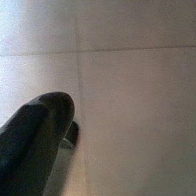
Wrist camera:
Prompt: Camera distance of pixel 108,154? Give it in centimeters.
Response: Estimated at 64.1 centimeters.

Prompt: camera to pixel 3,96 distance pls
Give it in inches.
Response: Approximately 24.6 inches.

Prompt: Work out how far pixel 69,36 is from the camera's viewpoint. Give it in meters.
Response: It's roughly 0.626 meters from the lens.

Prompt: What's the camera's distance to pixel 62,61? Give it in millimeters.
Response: It's 628 millimeters away.

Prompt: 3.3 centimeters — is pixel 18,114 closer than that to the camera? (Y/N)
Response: N.

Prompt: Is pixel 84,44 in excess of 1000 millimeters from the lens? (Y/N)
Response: N.

